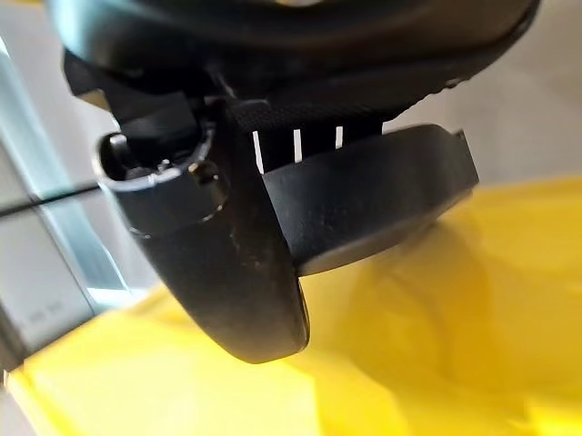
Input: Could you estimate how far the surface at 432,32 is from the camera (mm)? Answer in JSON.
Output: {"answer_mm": 47}
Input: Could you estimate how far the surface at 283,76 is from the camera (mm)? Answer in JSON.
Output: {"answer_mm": 54}
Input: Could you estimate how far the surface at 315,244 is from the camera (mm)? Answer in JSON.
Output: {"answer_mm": 85}
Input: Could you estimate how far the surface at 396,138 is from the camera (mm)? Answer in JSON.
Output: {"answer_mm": 92}
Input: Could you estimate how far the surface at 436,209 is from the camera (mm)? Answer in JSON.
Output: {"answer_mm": 93}
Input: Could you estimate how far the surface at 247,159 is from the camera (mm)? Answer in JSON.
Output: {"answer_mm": 63}
